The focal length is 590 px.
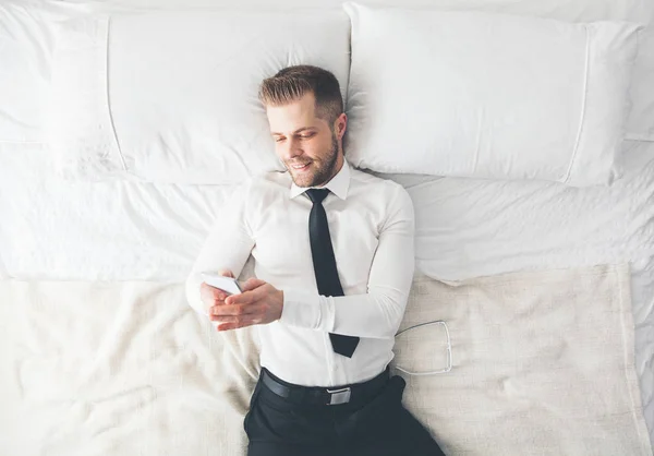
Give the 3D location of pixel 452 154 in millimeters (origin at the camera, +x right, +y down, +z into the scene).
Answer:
(375, -219, 1760)

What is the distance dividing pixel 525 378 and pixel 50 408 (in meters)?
1.46

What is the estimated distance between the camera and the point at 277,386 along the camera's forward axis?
1697mm

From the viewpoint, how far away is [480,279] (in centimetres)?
189

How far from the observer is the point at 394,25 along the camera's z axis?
1.74 metres

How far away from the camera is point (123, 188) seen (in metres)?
1.89

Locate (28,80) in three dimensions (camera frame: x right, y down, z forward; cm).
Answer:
(-94, -46, 185)

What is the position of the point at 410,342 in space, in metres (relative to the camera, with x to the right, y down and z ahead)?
(0.26, 0.36, 1.86)

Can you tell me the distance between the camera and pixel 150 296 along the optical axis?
1843 mm

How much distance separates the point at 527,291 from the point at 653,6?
1.01 meters

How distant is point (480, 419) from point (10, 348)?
146 centimetres

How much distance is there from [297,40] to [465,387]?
1.17m

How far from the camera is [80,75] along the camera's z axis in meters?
1.71

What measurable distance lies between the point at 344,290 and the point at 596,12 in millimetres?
1217

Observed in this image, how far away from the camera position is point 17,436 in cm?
177

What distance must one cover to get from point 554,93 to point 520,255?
0.52 metres

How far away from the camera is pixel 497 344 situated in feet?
6.09

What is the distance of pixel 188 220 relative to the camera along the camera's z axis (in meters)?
1.87
